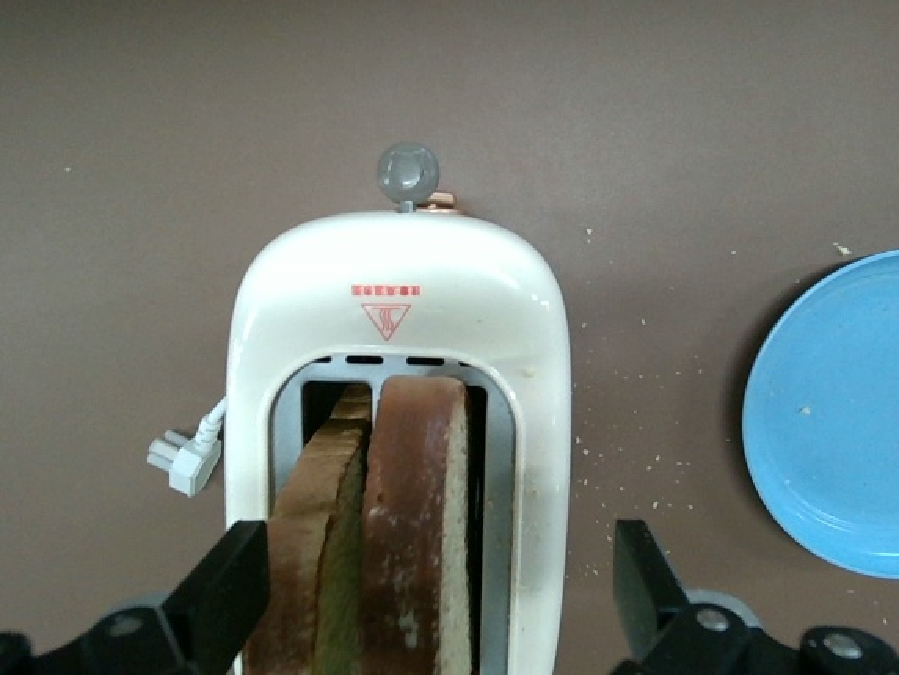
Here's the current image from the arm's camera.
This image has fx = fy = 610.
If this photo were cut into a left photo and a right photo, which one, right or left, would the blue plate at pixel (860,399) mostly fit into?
Right
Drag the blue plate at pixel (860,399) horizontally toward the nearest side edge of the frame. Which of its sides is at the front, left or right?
Right
